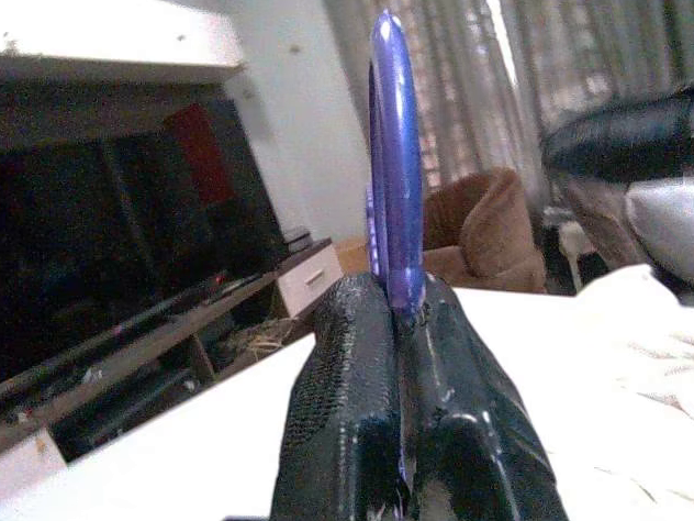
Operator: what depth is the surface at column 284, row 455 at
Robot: 2.4 in
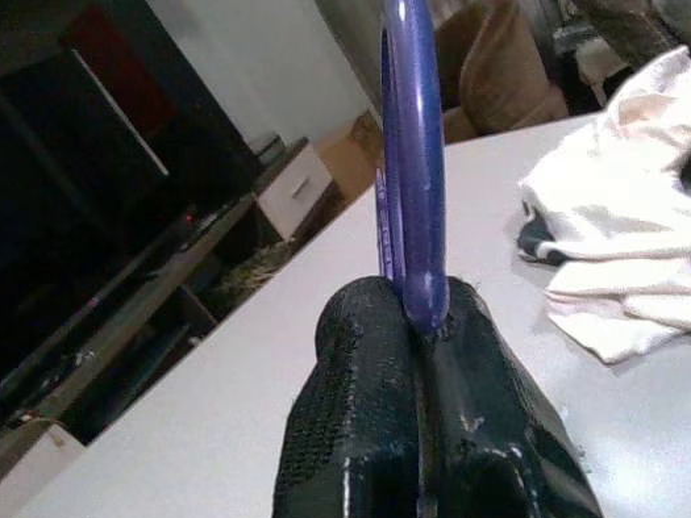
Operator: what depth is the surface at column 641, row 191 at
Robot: 14.6 in
